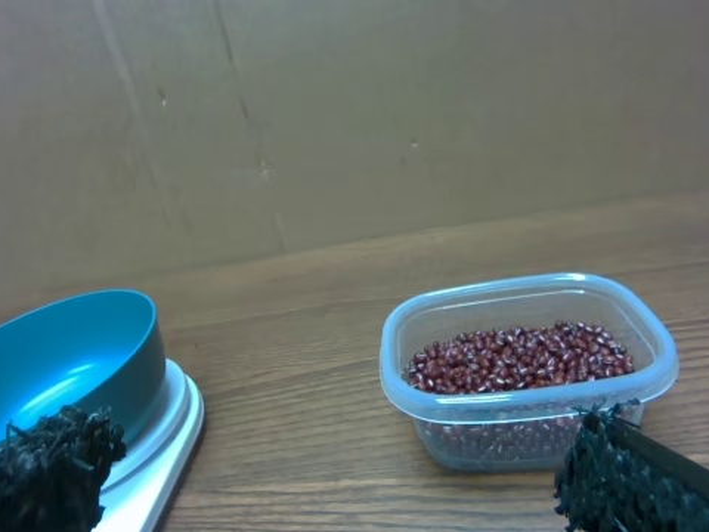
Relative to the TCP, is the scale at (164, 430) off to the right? No
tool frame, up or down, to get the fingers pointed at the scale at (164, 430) down
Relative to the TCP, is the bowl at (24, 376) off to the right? No
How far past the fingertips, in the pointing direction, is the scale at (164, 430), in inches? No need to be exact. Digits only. 7
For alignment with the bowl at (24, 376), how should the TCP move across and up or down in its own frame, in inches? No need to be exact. left by 10, then down by 6
